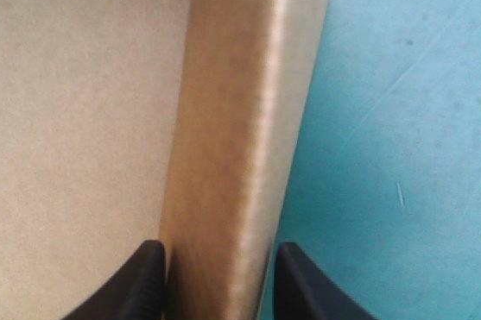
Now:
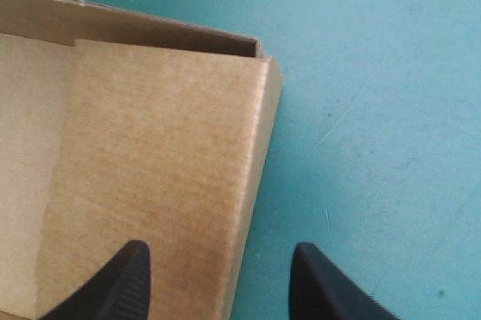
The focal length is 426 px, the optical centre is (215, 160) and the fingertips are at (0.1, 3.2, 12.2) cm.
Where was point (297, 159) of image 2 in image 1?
[356, 114]
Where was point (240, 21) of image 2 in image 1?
out of view
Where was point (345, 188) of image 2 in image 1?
[433, 158]
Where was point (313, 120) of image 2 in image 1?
[382, 51]
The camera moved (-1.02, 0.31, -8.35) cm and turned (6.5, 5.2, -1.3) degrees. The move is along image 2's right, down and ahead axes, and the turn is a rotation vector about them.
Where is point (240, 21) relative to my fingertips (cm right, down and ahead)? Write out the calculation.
In image 1: out of view, so can't triangulate
Estimated depth ≈ 25.4 cm
Right of the camera = (x - centre x) · depth / focal length = (240 - 215) · 25.4 / 426 = 1.5 cm
Down from the camera = (y - centre y) · depth / focal length = (21 - 160) · 25.4 / 426 = -8.3 cm
Offset = (right, down, depth) - fingertips = (1.5, -8.3, 25.4) - (0.1, 3.2, 12.2) = (1.4, -11.5, 13.2) cm
Is that point where the fingertips would close? no
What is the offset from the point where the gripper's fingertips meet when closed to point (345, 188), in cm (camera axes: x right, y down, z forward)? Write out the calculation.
In image 1: (433, 158)
Lens distortion: small
Corrected for the turn = (433, 158) rotated by (-6.5, -5.2, 1.3) degrees = (387, 210)
Disparity in x = 387 - 345 = 42 px
Pixels from centre = 387 - 215 = 172 px
Depth = (focal length · move right - pixels from centre · move ahead) / disparity = (426 · (-1.02) - 172 · (-8.35)) / 42 = (-434.52 - (-1436.2)) / 42 = 1001.68 / 42 = 23.8 cm
Right of the camera = (x - centre x) · depth / focal length = (345 - 215) · 23.8 / 426 = 7.3 cm
Down from the camera = (y - centre y) · depth / focal length = (188 - 160) · 23.8 / 426 = 1.6 cm
Offset = (right, down, depth) - fingertips = (7.3, 1.6, 23.8) - (0.1, 3.2, 12.2) = (7.2, -1.6, 11.6) cm
Is that point where the fingertips would close? no
